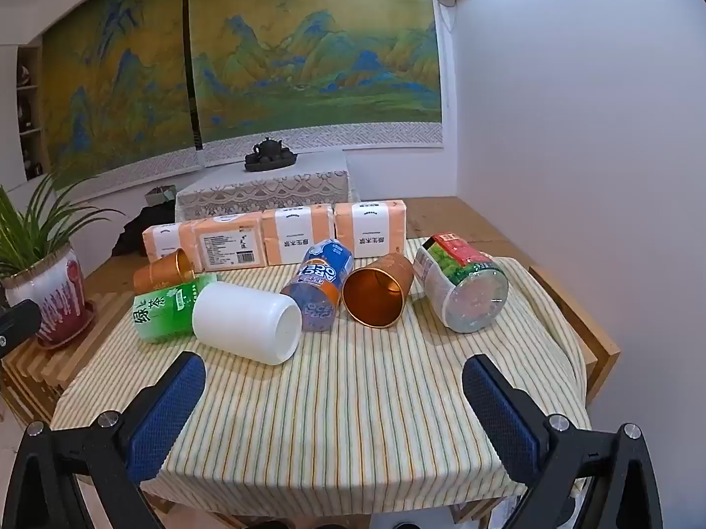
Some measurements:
- What's the range from the camera to the copper cup near (172, 269)?
- About 39.3 centimeters.
- How far does the white cup near (244, 321) lie from the point of view of this shot?
- About 27.2 centimeters.
- How long is the white cup near (244, 321), measured along its longest visible side?
- About 11.4 centimeters.
- Calculate the distance from the copper cup near (172, 269) to the white cup near (244, 321).
- About 19.5 centimeters.
